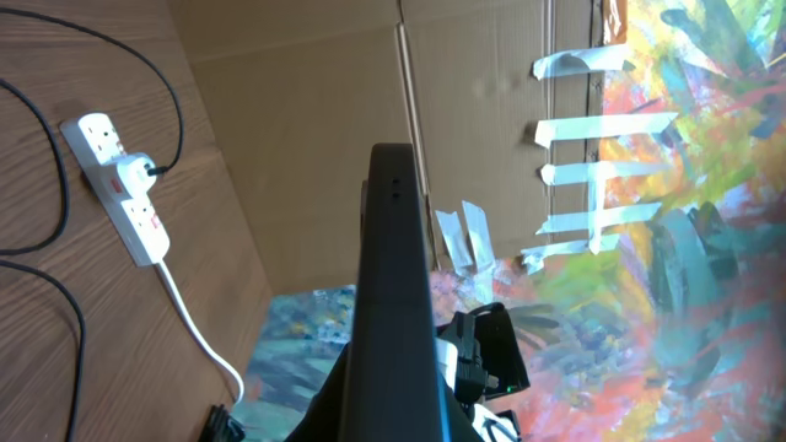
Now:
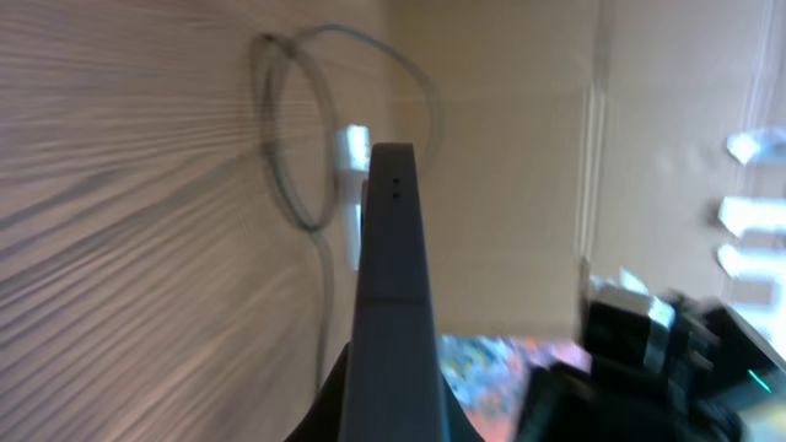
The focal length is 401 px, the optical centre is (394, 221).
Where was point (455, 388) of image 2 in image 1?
[338, 335]
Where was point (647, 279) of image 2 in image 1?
[484, 202]
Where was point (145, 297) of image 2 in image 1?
out of view
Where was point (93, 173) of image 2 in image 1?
out of view
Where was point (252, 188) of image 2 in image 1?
out of view
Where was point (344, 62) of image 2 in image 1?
[57, 38]
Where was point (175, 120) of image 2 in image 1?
out of view
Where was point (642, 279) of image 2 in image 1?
[479, 203]
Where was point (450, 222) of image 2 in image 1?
[289, 181]
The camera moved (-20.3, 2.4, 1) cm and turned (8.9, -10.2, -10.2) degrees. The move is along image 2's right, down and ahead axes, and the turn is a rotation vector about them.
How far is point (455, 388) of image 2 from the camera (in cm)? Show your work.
Match in image 1: (338, 335)
Lens distortion: small
With the camera's turn undone = (338, 335) rotated by (-8.9, 10.2, 10.2) degrees = (383, 398)
Disparity in x = 383 - 455 = -72 px
Pixels from centre = 383 - 394 = -11 px
Depth = (focal length * move right - pixels from centre * move ahead) / disparity = (401 * (-20.3) - (-11) * 1) / (-72) = (-8140.3 - (-11)) / (-72) = -8129.3 / (-72) = 112.9 cm
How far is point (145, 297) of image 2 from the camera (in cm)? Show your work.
Match in image 1: out of view, so can't triangulate
Estimated depth ~ 21.4 cm
